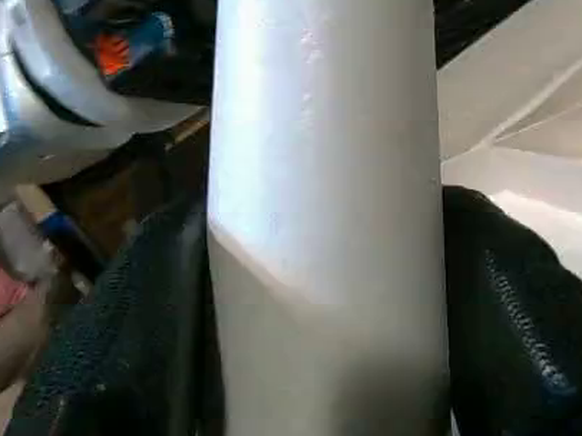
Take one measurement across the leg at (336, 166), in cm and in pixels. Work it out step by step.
True size ≈ 3.7 cm
Endpoints: (209, 170), (438, 163)
Size in the image = √((438 - 209)² + (170 - 163)²) = 229 px
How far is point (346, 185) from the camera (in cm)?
8.3
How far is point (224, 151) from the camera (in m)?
0.09
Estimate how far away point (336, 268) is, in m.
0.08
